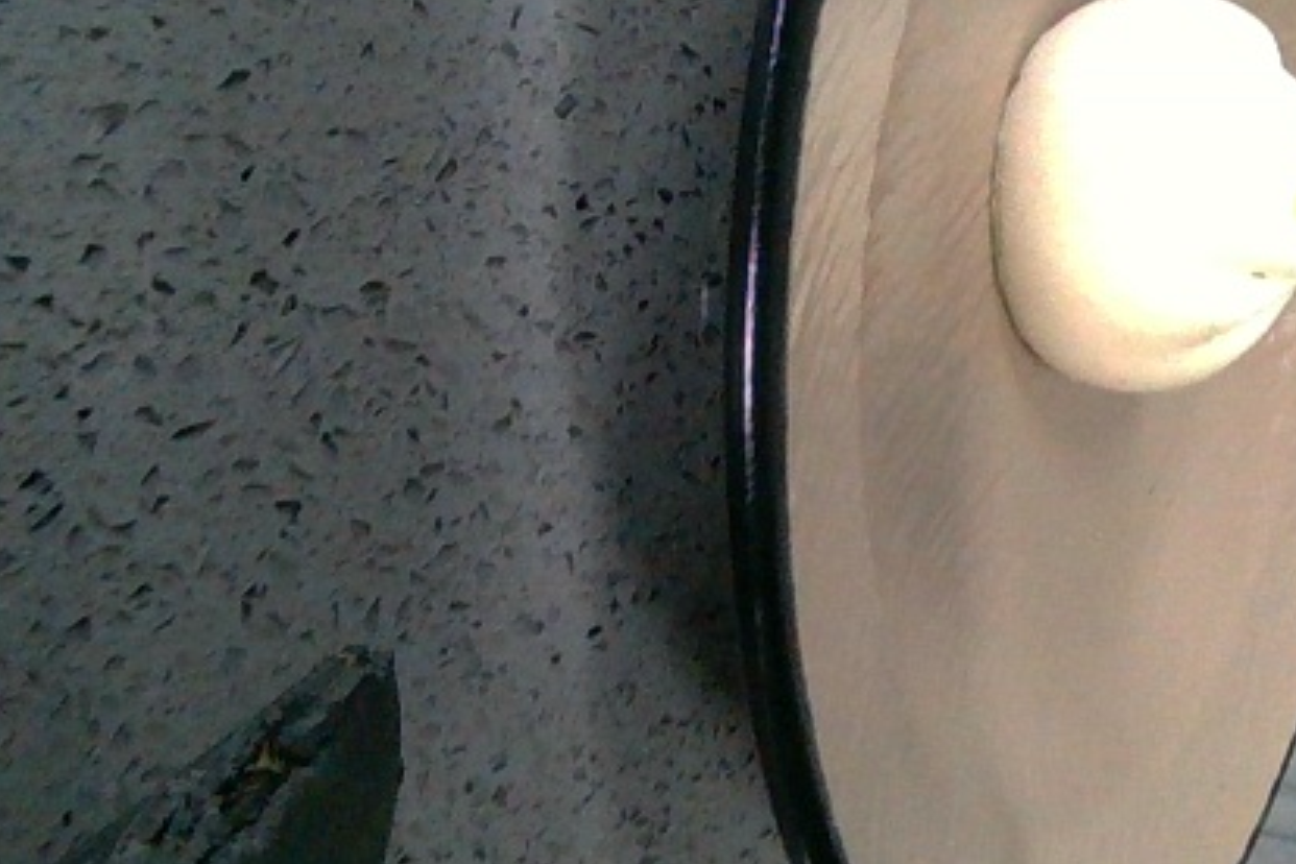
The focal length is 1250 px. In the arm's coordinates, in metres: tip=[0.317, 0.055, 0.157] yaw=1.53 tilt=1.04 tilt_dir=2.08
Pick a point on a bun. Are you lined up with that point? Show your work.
Bun: pixel (1156, 186)
Going straight down, the gripper lands at: (789, 672)
Error right in the image ~ 0.074 m
Error up in the image ~ 0.048 m
Image right, in the arm's axes = (cos(yaw), sin(yaw)) = (cos(1.53), sin(1.53)) = (0.041, 0.999)
Image up, in the arm's axes = (-sin(yaw), cos(yaw)) = (-0.999, 0.041)
Move = error right * image right + error up * image up = 0.074 * (0.041, 0.999) + 0.048 * (-0.999, 0.041) = (-0.045, 0.076) m
Goal = tip + move = (0.317, 0.055) + (-0.045, 0.076) = (0.272, 0.131) m
Distance to move = sqrt((-0.045)**2 + 0.076**2) = 0.088 m
Lined up (within 0.02 m)? 0.088 >= 0.02, so no
